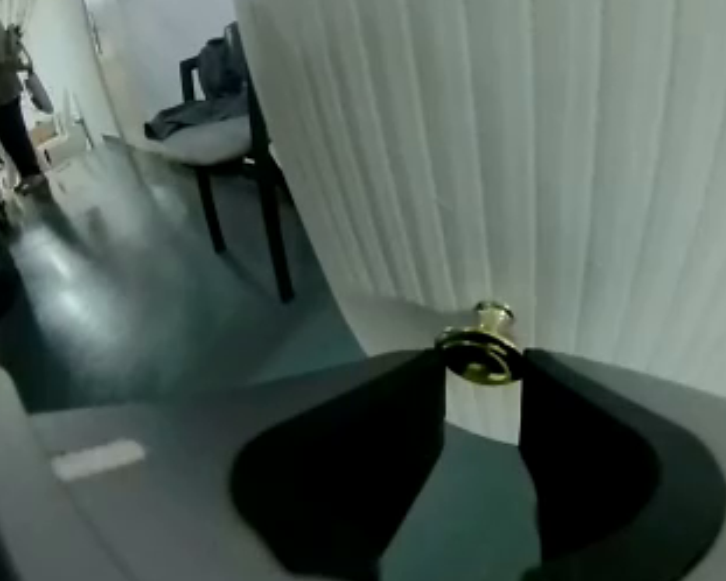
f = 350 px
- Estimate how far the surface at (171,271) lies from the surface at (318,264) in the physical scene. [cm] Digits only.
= 54.7
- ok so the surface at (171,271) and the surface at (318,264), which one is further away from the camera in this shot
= surface at (171,271)
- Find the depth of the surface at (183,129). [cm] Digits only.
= 93.7
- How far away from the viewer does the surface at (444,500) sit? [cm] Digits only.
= 58.3
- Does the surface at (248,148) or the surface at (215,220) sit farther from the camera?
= surface at (215,220)
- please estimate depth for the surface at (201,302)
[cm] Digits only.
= 108.3
